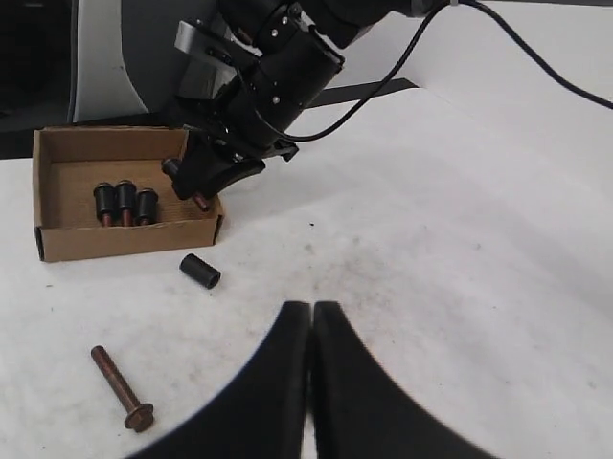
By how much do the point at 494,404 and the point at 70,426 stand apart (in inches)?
12.66

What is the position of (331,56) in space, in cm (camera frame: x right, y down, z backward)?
(1.9, -11.9, -37.0)

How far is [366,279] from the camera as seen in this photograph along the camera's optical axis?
0.476 meters

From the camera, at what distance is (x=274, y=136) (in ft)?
1.332

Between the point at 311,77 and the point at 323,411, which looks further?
the point at 311,77

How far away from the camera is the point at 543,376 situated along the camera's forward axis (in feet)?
1.411

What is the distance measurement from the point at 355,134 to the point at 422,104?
21.3 cm

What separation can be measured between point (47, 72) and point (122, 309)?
1.649 meters

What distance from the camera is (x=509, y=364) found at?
43.2 centimetres

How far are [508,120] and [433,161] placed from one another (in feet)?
0.668

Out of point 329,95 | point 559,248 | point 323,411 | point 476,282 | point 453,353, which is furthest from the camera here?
point 329,95

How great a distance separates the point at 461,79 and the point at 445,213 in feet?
1.186

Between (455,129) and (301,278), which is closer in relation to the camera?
(301,278)

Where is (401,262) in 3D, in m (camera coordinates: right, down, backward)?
(0.102, 0.058, -0.508)

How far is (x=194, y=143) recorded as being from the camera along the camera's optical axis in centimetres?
42.4

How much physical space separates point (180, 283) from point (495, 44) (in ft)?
2.126

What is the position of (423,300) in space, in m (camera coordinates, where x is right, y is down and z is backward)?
(0.116, 0.092, -0.471)

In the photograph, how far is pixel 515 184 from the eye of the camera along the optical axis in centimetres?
69.8

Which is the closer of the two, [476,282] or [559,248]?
[476,282]

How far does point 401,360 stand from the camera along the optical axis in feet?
1.344

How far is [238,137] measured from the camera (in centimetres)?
40.1

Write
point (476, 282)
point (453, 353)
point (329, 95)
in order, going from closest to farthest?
point (453, 353), point (476, 282), point (329, 95)

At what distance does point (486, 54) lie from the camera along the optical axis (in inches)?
31.50
